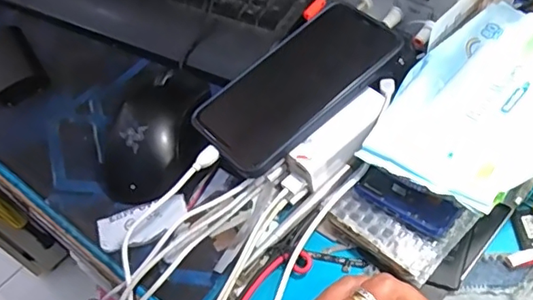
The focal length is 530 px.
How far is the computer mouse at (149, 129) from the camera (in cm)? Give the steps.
Opposite edges: (190, 74), (119, 203)
True span parallel to the image plane ≈ 12.0 cm
Apparent span = √((190 − 119)² + (203 − 74)²) = 147 px
Distance = focal length × true span ÷ apparent span = 530 × 12.0 ÷ 147 = 43.3 cm
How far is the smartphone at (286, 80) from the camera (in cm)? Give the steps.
Opposite edges: (219, 153), (380, 22)
True span parallel to the image plane ≈ 15.6 cm
Apparent span = √((380 − 219)² + (153 − 22)²) = 208 px
Distance = focal length × true span ÷ apparent span = 530 × 15.6 ÷ 208 = 39.8 cm
